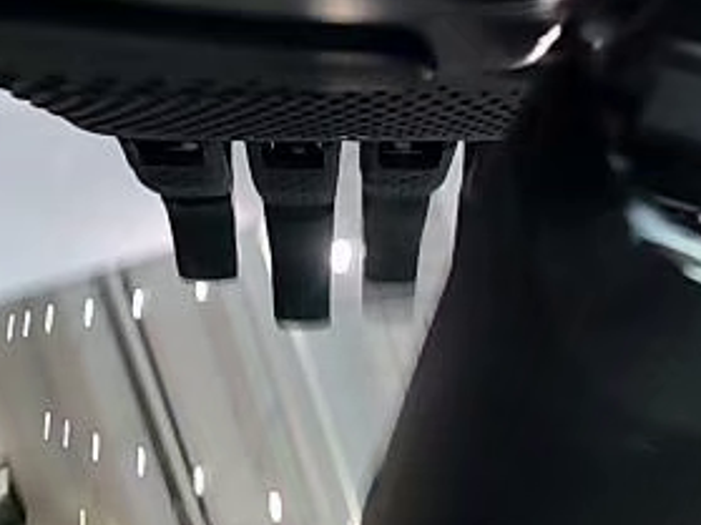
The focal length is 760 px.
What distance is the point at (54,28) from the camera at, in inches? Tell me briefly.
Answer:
In this image, the depth of the point at (54,28) is roughly 2.5 in.
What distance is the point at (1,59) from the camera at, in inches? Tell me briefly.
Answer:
In this image, the depth of the point at (1,59) is roughly 2.7 in.
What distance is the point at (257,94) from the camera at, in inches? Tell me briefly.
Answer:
In this image, the depth of the point at (257,94) is roughly 3.2 in.
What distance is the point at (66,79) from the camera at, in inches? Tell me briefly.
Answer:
In this image, the depth of the point at (66,79) is roughly 3.0 in.
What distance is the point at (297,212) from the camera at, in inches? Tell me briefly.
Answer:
In this image, the depth of the point at (297,212) is roughly 6.8 in.
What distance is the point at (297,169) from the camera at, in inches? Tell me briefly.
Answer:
In this image, the depth of the point at (297,169) is roughly 6.2 in.
